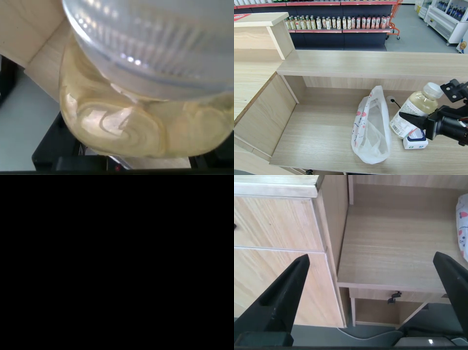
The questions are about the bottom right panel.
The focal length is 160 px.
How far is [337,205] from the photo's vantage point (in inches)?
15.18

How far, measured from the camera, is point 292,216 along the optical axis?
10.45 inches

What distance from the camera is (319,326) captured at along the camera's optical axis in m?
0.980

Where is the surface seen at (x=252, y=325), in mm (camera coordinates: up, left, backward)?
(-28, 43, -71)

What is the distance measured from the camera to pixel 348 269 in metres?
0.448

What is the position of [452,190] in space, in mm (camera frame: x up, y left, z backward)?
(307, -425, -672)

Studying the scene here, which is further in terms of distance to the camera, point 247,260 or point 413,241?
point 413,241

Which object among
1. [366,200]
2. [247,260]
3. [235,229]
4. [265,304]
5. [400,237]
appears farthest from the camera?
[366,200]

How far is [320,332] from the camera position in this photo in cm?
103.5

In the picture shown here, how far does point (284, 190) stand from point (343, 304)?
507 millimetres

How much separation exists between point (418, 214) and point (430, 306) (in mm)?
778

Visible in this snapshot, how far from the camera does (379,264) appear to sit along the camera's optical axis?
1.504 feet

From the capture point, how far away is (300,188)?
0.725ft

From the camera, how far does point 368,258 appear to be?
468mm

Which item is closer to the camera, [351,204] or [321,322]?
[351,204]

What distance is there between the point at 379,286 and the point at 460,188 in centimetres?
59.2

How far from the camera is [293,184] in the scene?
0.219 metres

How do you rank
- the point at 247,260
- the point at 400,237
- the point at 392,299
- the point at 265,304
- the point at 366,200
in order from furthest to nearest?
the point at 366,200 → the point at 400,237 → the point at 392,299 → the point at 247,260 → the point at 265,304

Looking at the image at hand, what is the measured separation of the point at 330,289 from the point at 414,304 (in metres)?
0.405

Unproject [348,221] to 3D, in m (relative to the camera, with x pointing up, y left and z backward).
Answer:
(0.139, 0.010, -0.555)

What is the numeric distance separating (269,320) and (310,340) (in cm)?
106.7

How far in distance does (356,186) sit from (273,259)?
478 mm
